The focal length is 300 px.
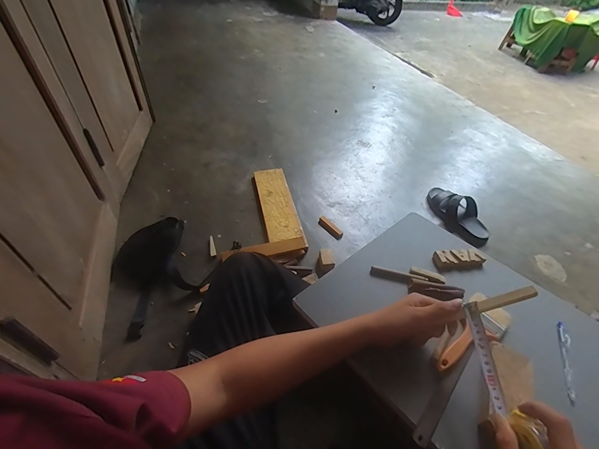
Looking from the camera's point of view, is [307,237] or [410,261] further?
[307,237]

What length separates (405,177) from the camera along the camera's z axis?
1.295m

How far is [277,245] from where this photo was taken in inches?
35.17

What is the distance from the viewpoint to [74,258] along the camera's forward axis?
2.210ft

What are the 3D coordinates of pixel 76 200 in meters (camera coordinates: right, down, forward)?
(-0.590, -0.064, 0.788)

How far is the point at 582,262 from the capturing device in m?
1.006

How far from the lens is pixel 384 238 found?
66.4 cm

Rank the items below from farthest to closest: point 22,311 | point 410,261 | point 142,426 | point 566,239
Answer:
1. point 566,239
2. point 410,261
3. point 22,311
4. point 142,426

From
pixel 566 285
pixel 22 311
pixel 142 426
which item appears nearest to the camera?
pixel 142 426

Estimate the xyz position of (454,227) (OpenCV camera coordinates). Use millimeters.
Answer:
(556, 11, 1075)

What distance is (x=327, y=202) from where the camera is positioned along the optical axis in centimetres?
111.8

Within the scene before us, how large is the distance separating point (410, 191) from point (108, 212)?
108.9cm

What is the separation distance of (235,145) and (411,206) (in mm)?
792

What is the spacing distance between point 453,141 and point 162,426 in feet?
5.833

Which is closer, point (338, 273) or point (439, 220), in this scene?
point (338, 273)

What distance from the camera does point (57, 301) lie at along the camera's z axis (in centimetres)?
57.2

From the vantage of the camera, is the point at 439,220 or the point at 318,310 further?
the point at 439,220

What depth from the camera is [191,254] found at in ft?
2.880

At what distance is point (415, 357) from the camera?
1.530 ft

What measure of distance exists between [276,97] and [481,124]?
1252 mm

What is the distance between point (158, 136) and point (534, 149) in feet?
6.283

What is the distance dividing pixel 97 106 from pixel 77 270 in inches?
22.34

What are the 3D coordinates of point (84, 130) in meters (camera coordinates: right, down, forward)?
(-0.621, -0.271, 0.861)
